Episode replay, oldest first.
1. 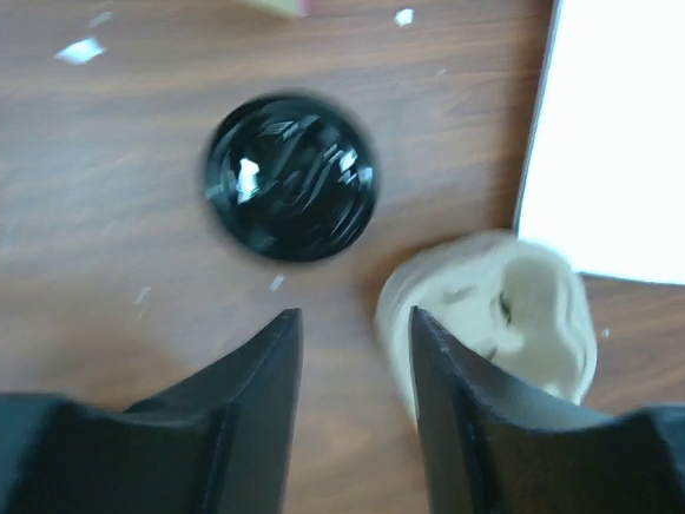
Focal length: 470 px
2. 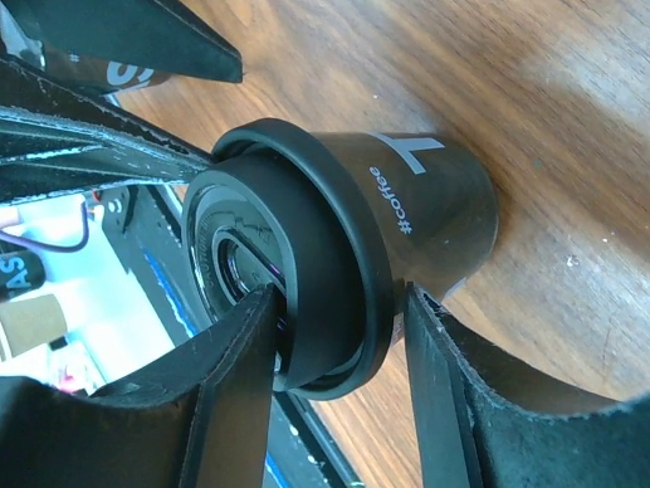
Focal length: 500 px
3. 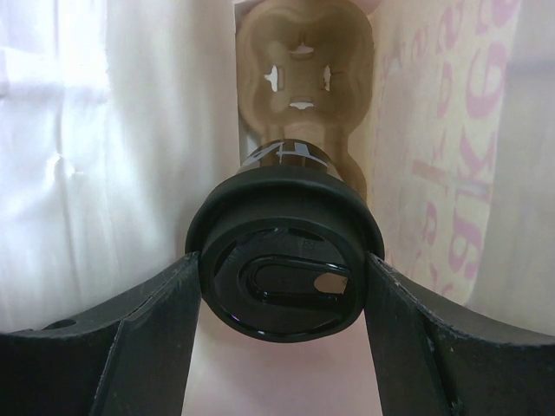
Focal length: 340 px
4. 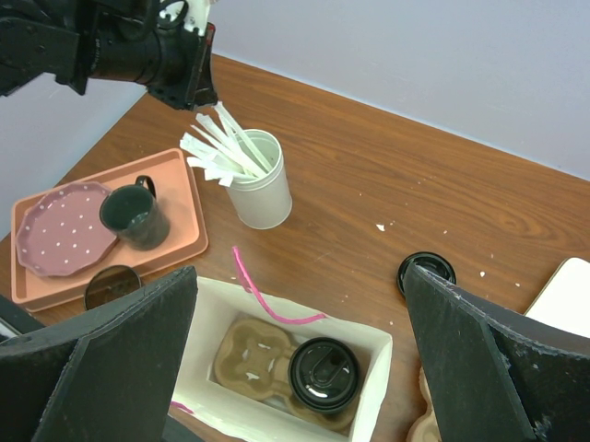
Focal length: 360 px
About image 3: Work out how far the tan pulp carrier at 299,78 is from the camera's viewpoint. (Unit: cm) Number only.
26

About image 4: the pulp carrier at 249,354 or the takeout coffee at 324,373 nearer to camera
takeout coffee

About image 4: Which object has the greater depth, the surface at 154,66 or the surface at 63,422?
surface at 154,66

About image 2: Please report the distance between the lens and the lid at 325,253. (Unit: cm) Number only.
13

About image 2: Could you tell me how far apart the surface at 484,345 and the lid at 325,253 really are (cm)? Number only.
5

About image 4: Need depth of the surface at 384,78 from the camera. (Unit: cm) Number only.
73

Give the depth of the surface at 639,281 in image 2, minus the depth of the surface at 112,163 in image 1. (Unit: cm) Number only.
-11

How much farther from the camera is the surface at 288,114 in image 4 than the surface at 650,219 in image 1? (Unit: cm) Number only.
52

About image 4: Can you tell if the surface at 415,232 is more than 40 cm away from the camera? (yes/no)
yes

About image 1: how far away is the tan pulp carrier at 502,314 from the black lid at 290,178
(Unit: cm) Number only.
15

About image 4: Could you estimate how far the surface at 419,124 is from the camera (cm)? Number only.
76

